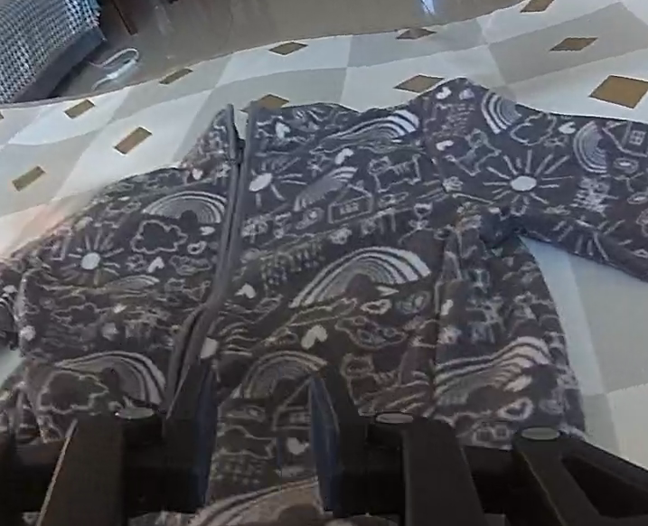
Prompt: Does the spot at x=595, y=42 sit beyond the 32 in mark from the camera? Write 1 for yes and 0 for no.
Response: 0

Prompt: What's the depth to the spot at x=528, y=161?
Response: Relative to the camera, the spot at x=528, y=161 sits at a depth of 0.423 m.

